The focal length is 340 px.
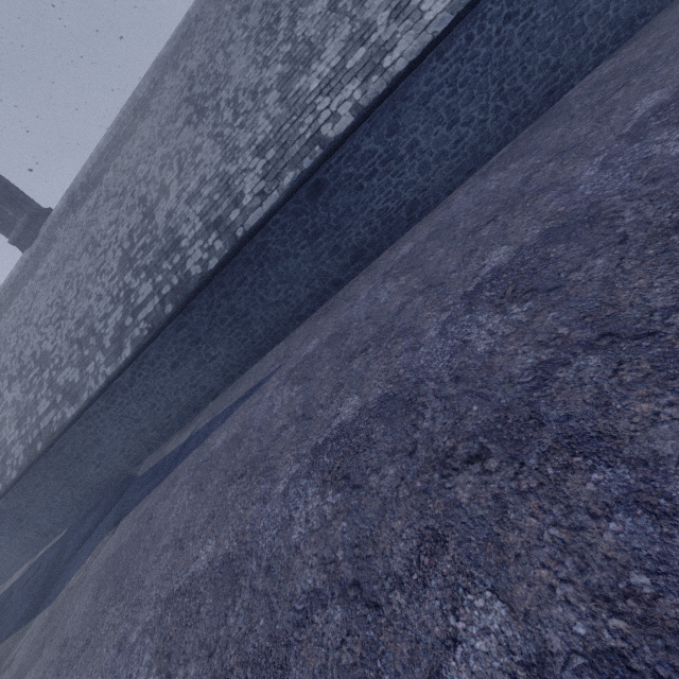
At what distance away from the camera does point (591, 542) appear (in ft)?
7.41

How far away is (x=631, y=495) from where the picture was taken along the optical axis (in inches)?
89.5

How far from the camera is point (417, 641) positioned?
2582mm

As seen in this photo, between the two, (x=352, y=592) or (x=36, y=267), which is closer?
(x=352, y=592)

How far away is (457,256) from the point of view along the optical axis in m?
6.24

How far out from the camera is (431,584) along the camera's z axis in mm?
2787

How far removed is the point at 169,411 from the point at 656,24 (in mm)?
15985

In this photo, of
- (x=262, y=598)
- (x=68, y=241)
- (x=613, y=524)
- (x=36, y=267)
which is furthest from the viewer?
(x=36, y=267)

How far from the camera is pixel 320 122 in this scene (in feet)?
27.0

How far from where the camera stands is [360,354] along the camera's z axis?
634 centimetres

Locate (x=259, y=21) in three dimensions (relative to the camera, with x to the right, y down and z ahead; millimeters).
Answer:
(-2319, -9199, 9828)

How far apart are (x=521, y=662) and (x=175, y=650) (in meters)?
4.52

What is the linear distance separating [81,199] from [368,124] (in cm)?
1289

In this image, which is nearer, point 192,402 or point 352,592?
point 352,592

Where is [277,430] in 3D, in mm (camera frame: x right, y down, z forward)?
(-1220, 1783, 6672)

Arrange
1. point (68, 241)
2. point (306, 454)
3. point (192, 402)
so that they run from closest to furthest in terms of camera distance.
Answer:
point (306, 454)
point (192, 402)
point (68, 241)

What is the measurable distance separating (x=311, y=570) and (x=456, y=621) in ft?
5.87

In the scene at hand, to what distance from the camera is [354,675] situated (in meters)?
2.73

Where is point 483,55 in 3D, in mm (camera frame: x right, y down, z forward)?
(3143, -6204, 7422)

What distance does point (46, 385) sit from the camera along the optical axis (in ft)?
41.7

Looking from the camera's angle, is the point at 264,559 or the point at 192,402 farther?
the point at 192,402

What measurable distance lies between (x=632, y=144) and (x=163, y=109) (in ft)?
44.2

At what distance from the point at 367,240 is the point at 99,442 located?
1195 centimetres
